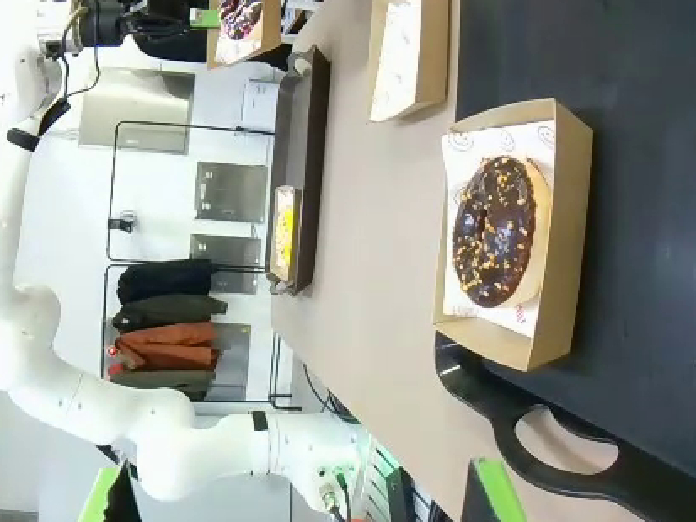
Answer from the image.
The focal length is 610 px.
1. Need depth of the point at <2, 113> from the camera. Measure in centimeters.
65.4
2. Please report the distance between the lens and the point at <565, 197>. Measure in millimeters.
315
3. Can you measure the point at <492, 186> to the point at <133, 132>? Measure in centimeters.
431.0
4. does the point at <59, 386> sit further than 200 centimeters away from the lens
Nope
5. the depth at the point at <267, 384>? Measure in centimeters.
445.1
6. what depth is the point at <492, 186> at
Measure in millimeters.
370
